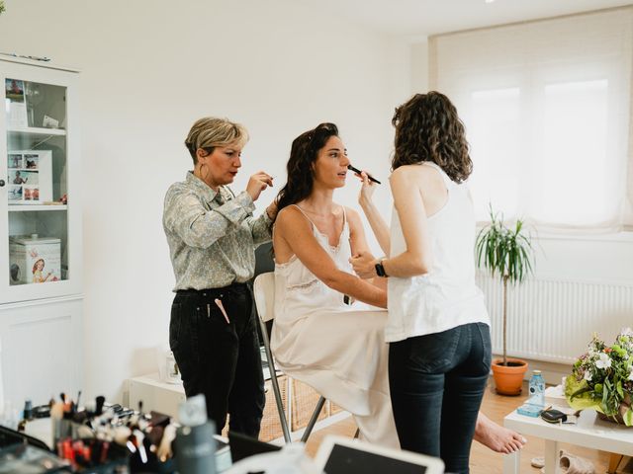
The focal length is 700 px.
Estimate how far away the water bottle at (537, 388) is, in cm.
301.2
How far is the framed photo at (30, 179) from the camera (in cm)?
283.8
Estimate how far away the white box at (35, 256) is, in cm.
286.5
